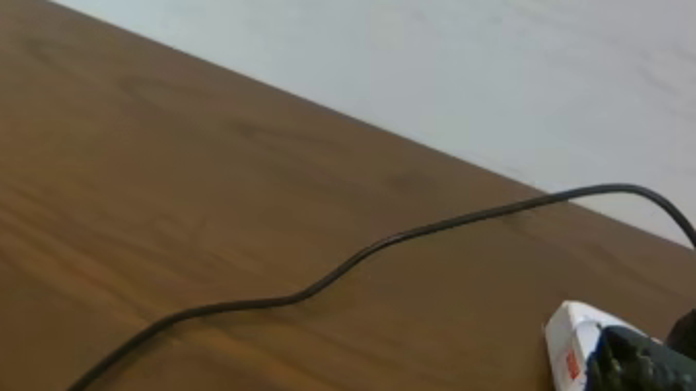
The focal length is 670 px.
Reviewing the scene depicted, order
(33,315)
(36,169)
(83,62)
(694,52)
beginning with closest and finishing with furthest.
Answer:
(33,315)
(36,169)
(83,62)
(694,52)

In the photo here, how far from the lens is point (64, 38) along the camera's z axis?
1.842 ft

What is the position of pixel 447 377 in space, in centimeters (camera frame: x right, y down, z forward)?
(5.2, 9.8, 38.3)

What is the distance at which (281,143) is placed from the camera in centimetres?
54.2

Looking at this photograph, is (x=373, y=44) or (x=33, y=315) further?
(x=373, y=44)

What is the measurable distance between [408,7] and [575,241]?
23.6 centimetres

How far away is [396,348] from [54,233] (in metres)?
0.202

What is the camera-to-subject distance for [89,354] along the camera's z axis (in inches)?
11.81

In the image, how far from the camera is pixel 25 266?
12.89 inches

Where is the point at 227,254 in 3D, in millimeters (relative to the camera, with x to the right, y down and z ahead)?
(-73, 35, 398)

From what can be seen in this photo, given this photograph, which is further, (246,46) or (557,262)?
(246,46)

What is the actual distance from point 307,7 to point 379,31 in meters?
0.067

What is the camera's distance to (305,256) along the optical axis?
1.396ft

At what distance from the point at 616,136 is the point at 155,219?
16.08 inches

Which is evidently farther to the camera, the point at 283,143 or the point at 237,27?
the point at 237,27

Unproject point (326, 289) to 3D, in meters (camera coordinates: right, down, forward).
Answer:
(-0.015, 0.056, 0.408)

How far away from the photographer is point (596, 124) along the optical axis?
23.96 inches

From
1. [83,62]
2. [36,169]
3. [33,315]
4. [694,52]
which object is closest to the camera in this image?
[33,315]

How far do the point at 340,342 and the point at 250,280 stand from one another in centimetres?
6.2

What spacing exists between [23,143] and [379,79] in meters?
0.322

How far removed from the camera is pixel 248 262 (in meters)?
0.400

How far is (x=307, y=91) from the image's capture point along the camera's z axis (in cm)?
62.8

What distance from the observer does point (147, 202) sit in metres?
0.411
